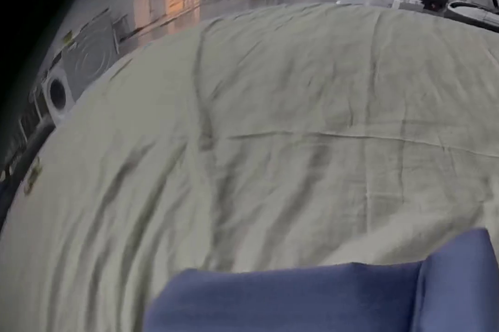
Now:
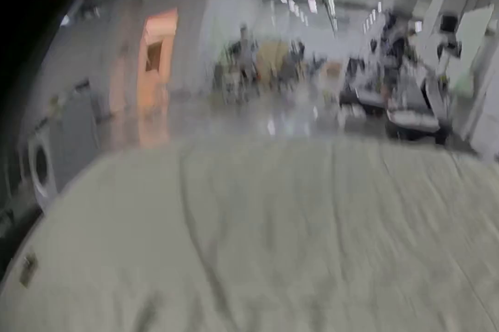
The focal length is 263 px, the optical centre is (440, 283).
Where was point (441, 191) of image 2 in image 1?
out of view
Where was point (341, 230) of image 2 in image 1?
[379, 77]
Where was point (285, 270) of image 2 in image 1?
[301, 110]
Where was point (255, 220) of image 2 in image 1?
[277, 67]
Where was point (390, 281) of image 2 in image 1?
[430, 131]
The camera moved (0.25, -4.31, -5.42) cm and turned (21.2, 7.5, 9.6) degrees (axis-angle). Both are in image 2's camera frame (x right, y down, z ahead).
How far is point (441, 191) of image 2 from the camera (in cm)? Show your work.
Same point in image 1: out of view, so can't triangulate
Estimated depth ≈ 51.4 cm
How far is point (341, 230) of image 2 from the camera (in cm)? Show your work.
Same point in image 1: (379, 77)
Lens distortion: too large to triangulate
Estimated depth ≈ 32.1 cm
